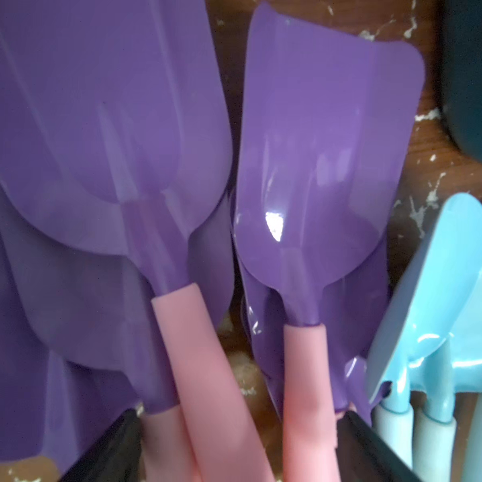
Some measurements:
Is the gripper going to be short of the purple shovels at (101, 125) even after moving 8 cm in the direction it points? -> no
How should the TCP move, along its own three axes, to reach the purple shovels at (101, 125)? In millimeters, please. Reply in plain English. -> In the tool frame, the offset from the fingertips to the purple shovels at (101, 125) is 45 mm left, 82 mm up and 35 mm forward.
